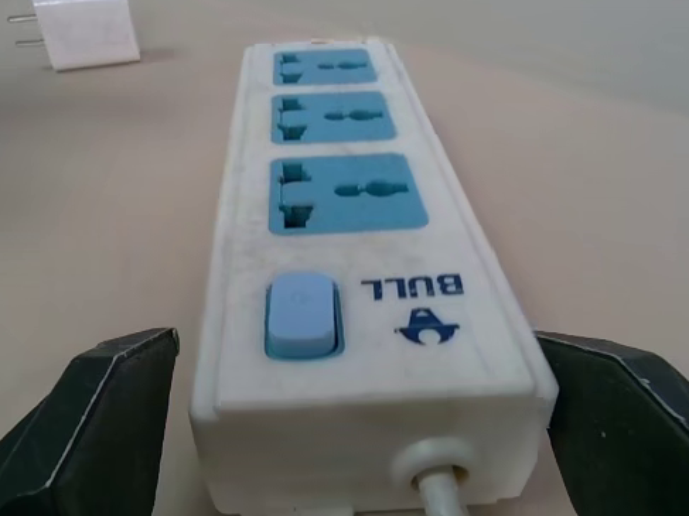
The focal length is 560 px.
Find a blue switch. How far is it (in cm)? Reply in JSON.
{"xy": [303, 298], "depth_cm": 8.9}
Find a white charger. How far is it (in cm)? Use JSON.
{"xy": [82, 17], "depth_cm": 25.0}
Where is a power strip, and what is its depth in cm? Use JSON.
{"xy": [369, 352], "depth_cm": 8.4}
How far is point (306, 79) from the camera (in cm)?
16.5
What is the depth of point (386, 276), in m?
0.10
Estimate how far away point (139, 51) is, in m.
0.28
